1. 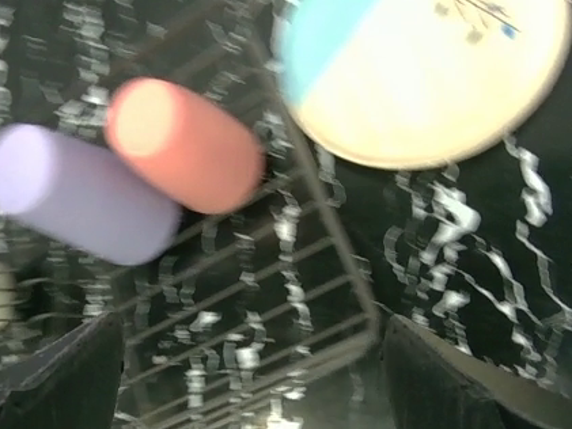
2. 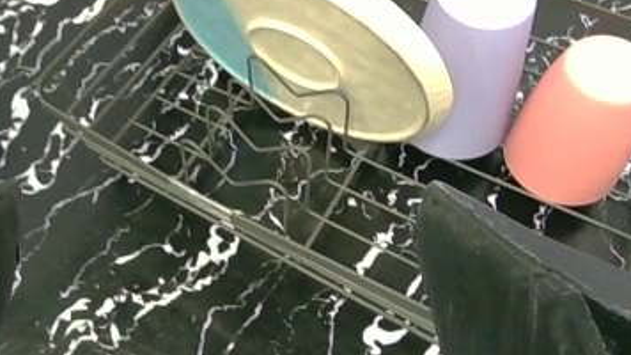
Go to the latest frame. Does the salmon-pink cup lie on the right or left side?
right

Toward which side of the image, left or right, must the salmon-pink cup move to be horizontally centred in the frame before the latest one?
right

